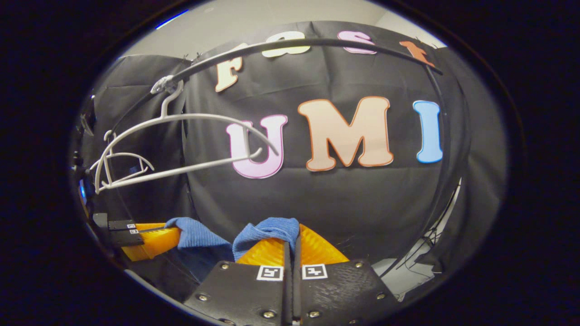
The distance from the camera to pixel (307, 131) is 54.3 cm.
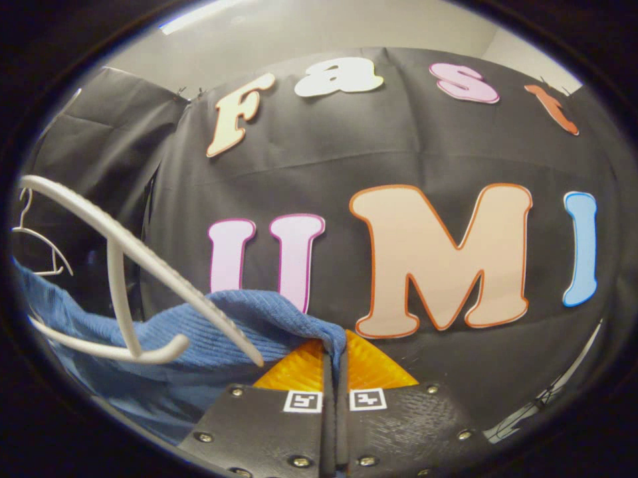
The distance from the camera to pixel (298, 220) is 41.3 cm.
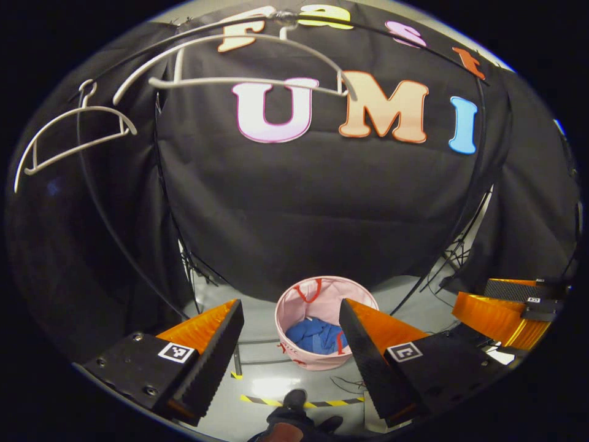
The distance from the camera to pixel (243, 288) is 108.9 cm.
